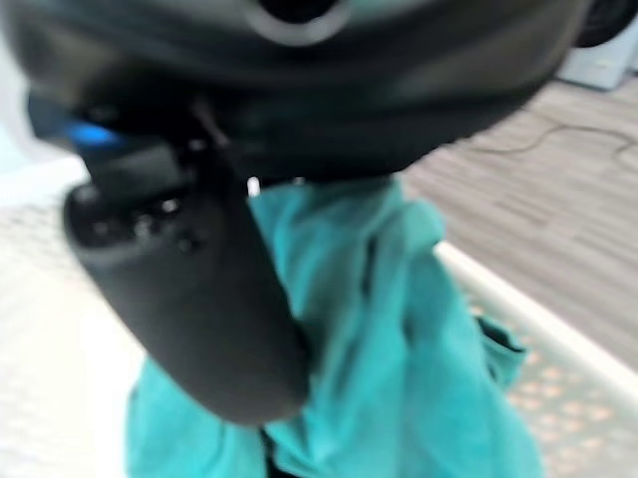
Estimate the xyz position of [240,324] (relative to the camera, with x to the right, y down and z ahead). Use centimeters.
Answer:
(-1.6, 1.5, 6.2)

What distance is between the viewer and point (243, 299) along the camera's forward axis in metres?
0.061

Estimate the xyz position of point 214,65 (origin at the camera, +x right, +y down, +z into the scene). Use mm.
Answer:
(-17, -31, 51)

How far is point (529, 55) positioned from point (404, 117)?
2.3 cm

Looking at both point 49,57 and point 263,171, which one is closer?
point 49,57

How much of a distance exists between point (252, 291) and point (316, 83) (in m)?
0.042

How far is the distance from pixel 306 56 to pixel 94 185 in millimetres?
42

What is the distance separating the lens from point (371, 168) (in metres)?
0.087

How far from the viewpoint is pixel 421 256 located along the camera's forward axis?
8.4cm

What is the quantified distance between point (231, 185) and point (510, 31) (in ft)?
0.177

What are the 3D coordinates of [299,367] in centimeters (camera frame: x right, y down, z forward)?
(-0.5, 3.0, 7.7)

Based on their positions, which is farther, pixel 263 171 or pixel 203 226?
pixel 263 171

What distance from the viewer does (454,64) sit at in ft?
0.170

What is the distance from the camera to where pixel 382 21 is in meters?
0.054

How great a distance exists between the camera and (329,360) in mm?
76

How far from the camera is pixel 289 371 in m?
0.074

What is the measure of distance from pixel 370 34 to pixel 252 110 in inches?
0.98

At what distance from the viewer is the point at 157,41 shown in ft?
0.156

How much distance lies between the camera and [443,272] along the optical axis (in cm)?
8.0

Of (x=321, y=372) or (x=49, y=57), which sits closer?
(x=49, y=57)

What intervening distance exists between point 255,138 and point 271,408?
0.065m
